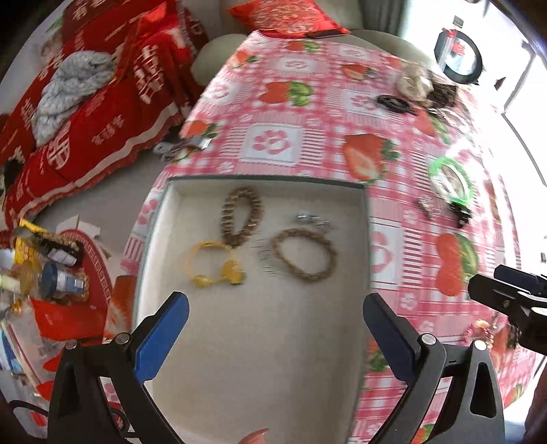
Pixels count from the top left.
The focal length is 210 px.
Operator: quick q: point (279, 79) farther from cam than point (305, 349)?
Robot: Yes.
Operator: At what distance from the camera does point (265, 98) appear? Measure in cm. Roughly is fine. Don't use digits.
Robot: Twenty-nine centimetres.
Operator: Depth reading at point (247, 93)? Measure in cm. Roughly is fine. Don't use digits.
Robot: Thirty centimetres.
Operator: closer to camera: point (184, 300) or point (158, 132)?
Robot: Point (184, 300).
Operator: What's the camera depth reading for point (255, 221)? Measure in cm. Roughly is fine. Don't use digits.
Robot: Twenty centimetres.
